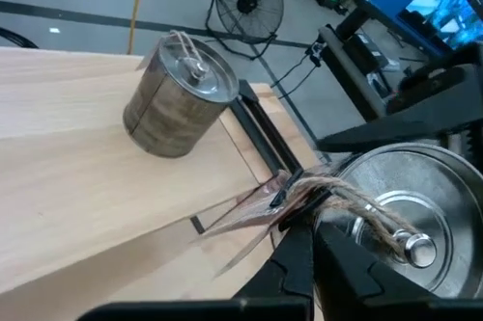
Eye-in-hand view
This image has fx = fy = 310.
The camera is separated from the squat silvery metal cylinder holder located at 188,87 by 25.0 centimeters.
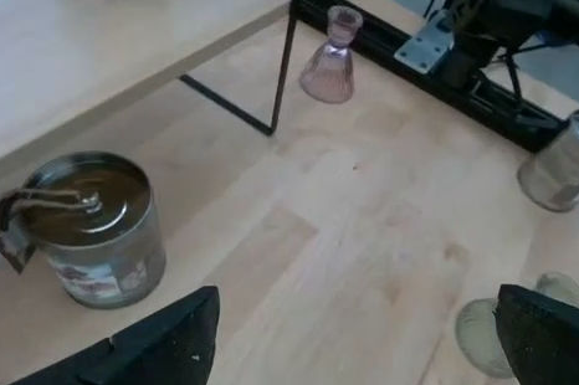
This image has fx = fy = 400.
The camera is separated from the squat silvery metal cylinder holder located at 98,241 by 23.5 centimeters.
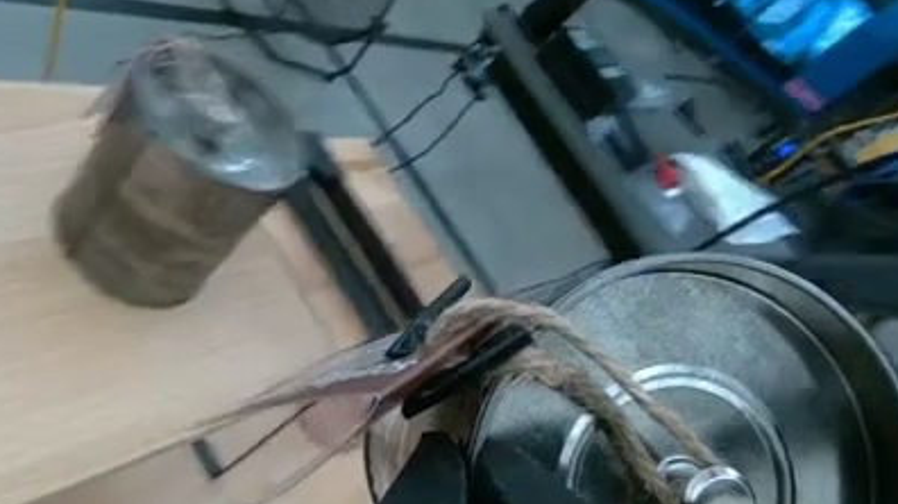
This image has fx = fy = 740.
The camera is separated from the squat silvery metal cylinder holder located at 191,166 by 27.6 centimeters.
